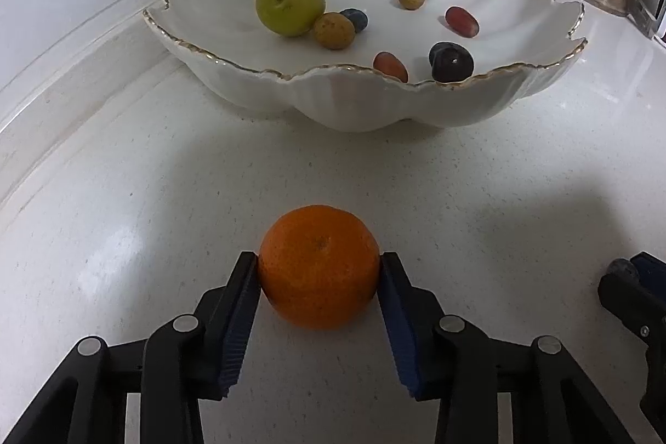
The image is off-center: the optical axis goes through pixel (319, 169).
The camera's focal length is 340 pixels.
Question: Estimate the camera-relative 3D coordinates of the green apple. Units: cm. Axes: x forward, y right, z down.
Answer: (19.8, -1.8, -11.3)

